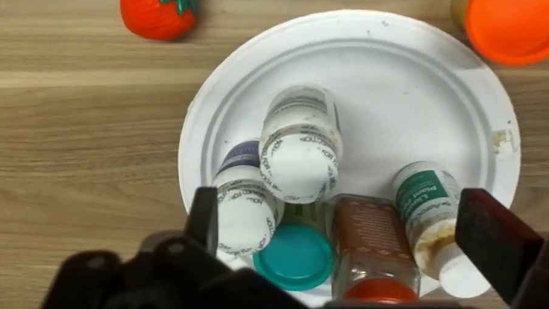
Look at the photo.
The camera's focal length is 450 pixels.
Operator: Estimate the distance between the camera and the point at (533, 82). Give it in inches.
Robot: 11.2 inches.
Operator: Estimate the distance between the camera and the white plate located at (405, 102). Give it in inches.
Robot: 11.4 inches.
Operator: Estimate the distance between the camera and the point at (316, 127). Give it in inches.
Robot: 8.9 inches.
Operator: Estimate the distance between the camera and the point at (535, 98). Give it in inches.
Robot: 11.3 inches.
Operator: Estimate the distance between the camera and the point at (356, 262). Give it in inches.
Robot: 9.8 inches.
Operator: Estimate the distance between the camera and the point at (58, 115). Give it in inches.
Robot: 12.4 inches.
